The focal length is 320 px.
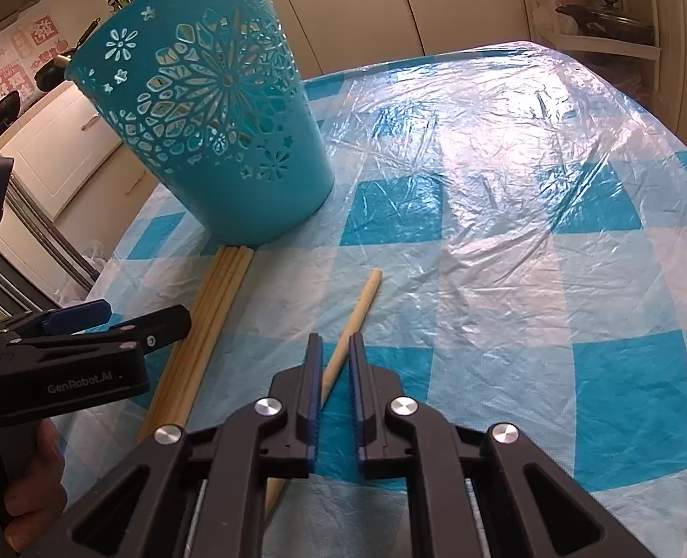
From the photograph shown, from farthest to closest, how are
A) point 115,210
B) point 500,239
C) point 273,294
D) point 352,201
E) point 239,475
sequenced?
point 115,210, point 352,201, point 273,294, point 500,239, point 239,475

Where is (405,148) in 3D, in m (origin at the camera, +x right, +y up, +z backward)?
(0.043, 0.090, -0.210)

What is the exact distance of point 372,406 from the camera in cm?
8.3

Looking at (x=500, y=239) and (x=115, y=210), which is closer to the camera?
(x=500, y=239)

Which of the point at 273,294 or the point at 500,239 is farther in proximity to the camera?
the point at 273,294

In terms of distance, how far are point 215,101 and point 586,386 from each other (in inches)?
7.52

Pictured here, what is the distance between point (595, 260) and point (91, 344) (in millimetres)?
213

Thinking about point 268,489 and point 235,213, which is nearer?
point 268,489

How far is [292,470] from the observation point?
0.07 metres

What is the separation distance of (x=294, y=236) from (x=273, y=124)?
0.07m

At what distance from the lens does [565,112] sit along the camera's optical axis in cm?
17.5

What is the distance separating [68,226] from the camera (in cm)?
78.9

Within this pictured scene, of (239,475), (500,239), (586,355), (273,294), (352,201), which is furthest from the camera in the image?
(352,201)

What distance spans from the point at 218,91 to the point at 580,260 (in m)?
0.18

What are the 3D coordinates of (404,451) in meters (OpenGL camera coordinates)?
(0.015, -0.042, -0.070)

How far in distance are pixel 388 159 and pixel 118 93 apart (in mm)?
170

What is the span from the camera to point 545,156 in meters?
0.16

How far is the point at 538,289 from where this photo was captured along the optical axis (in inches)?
4.61

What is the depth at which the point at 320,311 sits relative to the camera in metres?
0.15

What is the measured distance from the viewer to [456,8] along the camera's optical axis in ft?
2.21

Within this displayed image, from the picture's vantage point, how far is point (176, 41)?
94 millimetres

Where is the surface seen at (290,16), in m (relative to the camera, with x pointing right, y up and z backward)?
(-0.174, 0.876, -0.804)

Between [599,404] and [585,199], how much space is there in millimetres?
107
